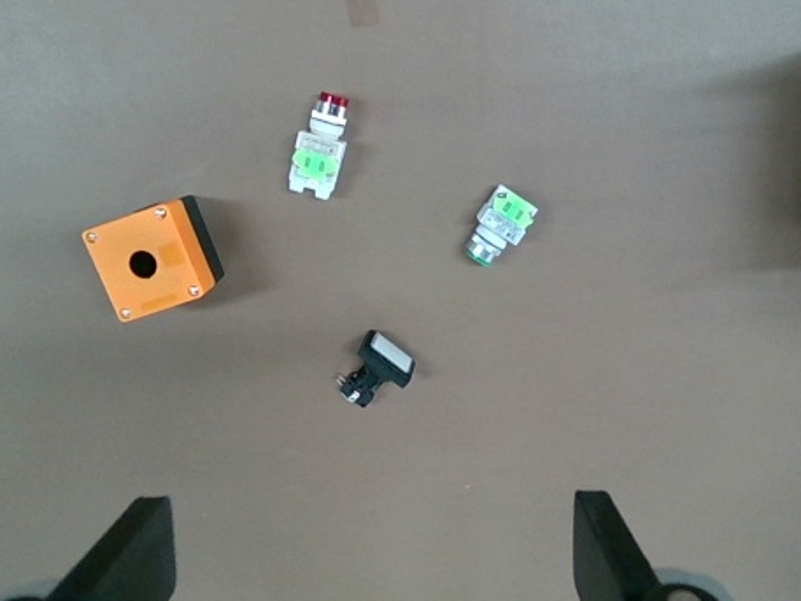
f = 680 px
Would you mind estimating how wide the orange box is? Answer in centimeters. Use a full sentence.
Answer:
The physical width of the orange box comes out to 8.9 cm.
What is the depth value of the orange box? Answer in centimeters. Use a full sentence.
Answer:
The orange box sits 52.0 cm from the camera.
